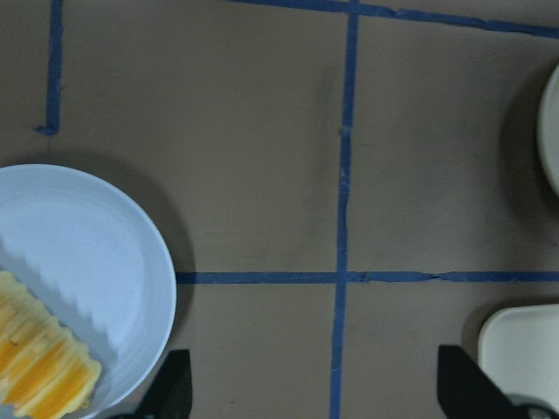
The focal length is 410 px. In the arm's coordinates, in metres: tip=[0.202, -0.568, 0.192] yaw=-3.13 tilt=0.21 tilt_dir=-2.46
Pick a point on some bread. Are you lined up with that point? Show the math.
Bread: pixel (49, 374)
Where the gripper would land: (258, 280)
Offset right in the image ~ -0.155 m
Offset up in the image ~ -0.054 m
Image right, in the arm's axes = (cos(yaw), sin(yaw)) = (cos(-3.13), sin(-3.13)) = (-1.000, -0.012)
Image up, in the arm's axes = (-sin(yaw), cos(yaw)) = (0.012, -1.000)
Move = offset right * image right + offset up * image up = -0.155 * (-1.000, -0.012) + (-0.054) * (0.012, -1.000) = (0.154, 0.056) m
New position = tip + move = (0.202, -0.568) + (0.154, 0.056) = (0.356, -0.512) m
Distance to move = sqrt(0.154**2 + 0.056**2) = 0.164 m
Lined up (within 0.02 m)? 0.164 >= 0.02, so no
